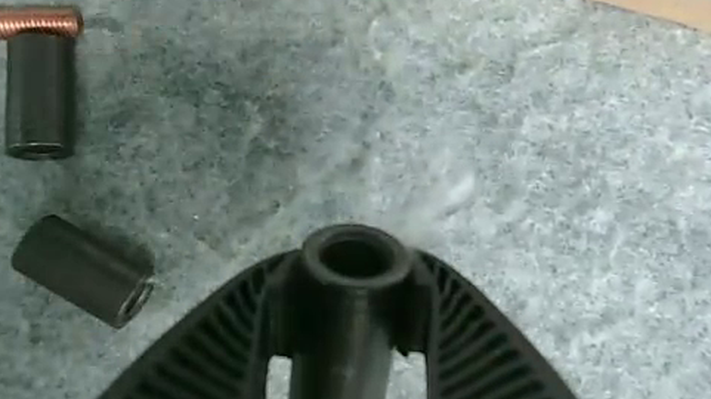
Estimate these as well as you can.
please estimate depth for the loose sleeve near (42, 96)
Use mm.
192 mm
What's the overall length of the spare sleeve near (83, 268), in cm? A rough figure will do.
4 cm
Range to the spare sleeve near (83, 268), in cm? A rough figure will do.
18 cm
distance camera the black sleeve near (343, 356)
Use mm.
116 mm
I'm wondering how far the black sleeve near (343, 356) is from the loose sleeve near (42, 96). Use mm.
130 mm
